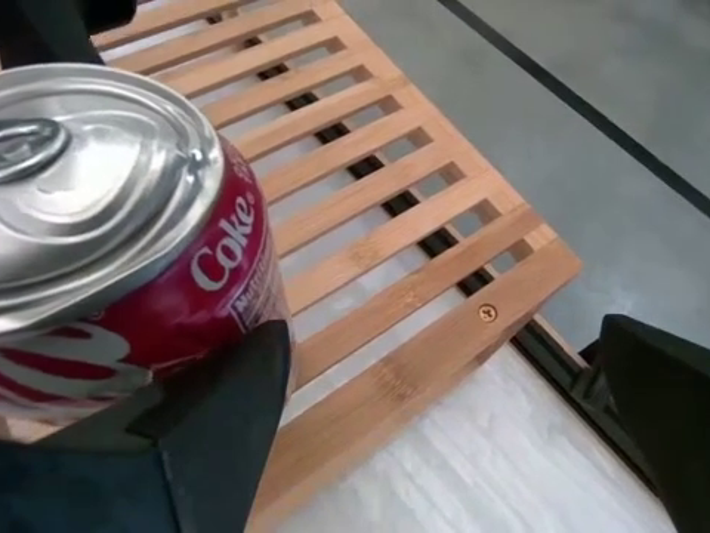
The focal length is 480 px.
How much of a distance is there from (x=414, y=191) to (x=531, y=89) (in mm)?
1661

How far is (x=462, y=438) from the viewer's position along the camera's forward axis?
1.138 feet

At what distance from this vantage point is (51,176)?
3.52 inches

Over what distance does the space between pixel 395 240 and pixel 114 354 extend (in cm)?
15.5

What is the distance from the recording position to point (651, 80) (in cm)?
173.1

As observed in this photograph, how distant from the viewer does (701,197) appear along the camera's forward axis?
148.9cm

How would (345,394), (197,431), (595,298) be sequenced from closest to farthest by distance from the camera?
(197,431) → (345,394) → (595,298)

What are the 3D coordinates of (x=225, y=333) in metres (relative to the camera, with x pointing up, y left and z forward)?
(-0.014, 0.026, 0.100)

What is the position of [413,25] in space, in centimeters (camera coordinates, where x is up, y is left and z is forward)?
(90.7, -22.3, 181.0)

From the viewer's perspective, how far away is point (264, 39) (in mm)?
285

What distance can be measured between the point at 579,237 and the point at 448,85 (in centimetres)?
70.2

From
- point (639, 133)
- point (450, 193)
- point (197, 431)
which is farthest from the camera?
point (639, 133)

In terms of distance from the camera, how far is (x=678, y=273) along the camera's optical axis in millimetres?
1353

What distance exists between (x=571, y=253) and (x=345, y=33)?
18.4 cm

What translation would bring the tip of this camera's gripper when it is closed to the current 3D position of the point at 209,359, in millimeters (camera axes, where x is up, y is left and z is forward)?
(3, 45, -22)

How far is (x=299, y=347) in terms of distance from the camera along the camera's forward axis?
203 mm

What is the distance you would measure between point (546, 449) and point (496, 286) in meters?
0.19

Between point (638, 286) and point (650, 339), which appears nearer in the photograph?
point (650, 339)

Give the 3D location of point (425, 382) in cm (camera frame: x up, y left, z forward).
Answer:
(-4.8, -2.9, 19.7)

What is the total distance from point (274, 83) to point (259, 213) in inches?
7.18

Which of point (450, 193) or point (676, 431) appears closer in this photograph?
point (676, 431)

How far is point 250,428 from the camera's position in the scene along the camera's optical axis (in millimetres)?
89

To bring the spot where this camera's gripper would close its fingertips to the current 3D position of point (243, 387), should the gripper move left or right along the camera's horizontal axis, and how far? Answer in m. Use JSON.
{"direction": "left", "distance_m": 0.039}

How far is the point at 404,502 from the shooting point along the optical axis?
1.073 feet

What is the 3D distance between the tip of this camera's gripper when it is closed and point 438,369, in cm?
9.6

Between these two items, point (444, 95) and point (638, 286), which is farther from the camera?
point (444, 95)

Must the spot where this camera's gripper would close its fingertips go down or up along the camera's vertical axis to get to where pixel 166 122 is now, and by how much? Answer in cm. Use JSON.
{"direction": "up", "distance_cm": 4.6}
